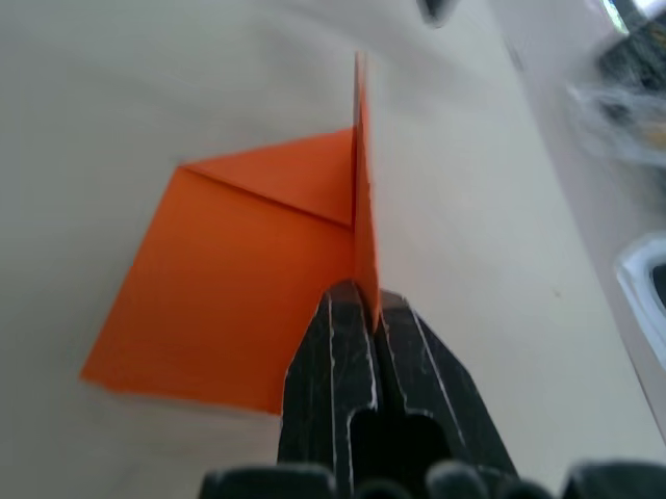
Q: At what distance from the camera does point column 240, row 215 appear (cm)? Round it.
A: 13 centimeters
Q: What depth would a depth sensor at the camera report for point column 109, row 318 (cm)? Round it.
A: 10 centimeters
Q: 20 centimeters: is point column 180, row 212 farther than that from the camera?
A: nope
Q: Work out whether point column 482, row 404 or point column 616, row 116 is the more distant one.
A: point column 616, row 116
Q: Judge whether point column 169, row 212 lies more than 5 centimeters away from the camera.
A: yep
